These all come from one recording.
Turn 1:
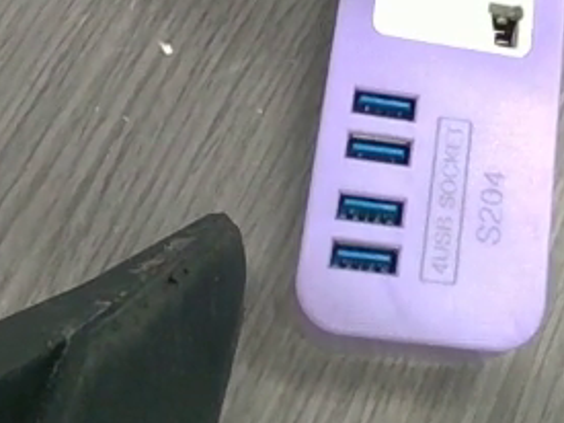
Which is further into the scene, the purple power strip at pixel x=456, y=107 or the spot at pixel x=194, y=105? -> The spot at pixel x=194, y=105
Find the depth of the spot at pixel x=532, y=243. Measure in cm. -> 17.0 centimetres
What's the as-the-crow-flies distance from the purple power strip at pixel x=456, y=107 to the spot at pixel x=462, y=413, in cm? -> 6.7 centimetres
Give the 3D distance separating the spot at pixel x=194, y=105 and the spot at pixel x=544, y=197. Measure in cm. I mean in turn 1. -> 8.3 centimetres
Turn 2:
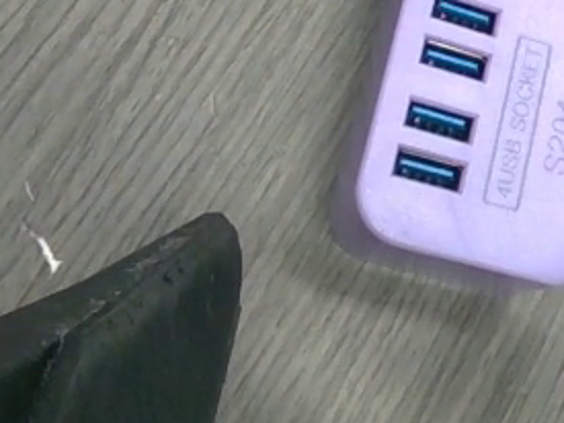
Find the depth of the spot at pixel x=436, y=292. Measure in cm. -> 18.7 centimetres
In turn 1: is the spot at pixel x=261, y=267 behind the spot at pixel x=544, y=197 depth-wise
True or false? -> True
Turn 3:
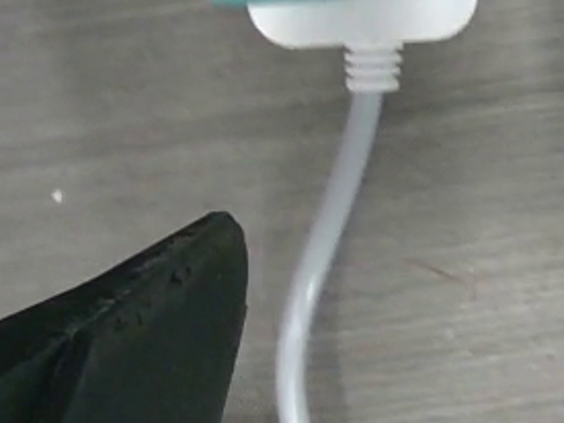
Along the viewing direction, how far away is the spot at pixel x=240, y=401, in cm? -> 24.5 centimetres
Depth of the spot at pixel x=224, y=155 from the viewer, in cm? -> 22.9 centimetres
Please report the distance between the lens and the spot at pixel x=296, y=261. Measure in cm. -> 23.3 centimetres
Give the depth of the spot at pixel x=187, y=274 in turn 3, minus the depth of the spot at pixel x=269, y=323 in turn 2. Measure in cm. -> -5.6 centimetres
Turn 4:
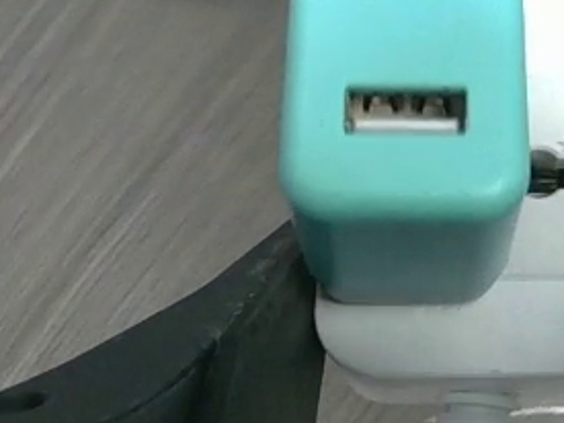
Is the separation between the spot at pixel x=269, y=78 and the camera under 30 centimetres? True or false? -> True
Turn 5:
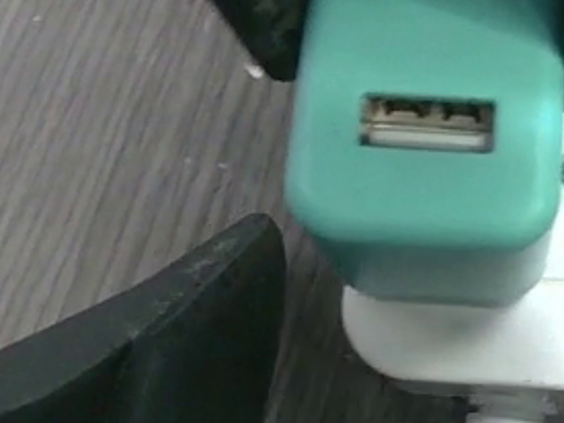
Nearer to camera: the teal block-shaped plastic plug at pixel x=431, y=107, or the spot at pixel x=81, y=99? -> The teal block-shaped plastic plug at pixel x=431, y=107
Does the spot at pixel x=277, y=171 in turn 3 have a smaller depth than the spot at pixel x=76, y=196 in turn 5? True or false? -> False
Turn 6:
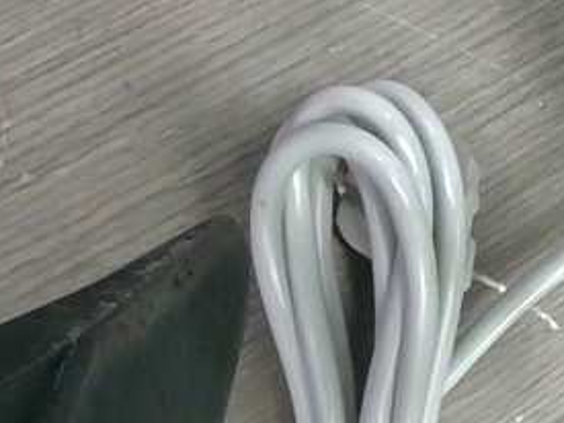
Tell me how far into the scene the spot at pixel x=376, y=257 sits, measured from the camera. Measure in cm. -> 19.7 centimetres
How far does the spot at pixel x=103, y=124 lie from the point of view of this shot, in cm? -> 22.3 centimetres
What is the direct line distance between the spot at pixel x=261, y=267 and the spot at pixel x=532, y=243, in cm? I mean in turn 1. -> 6.1 centimetres
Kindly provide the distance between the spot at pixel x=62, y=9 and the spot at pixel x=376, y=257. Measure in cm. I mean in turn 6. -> 9.5 centimetres
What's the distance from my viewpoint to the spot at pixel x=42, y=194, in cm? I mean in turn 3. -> 24.0 centimetres
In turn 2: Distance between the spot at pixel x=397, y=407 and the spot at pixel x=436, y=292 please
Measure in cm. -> 2.4 centimetres
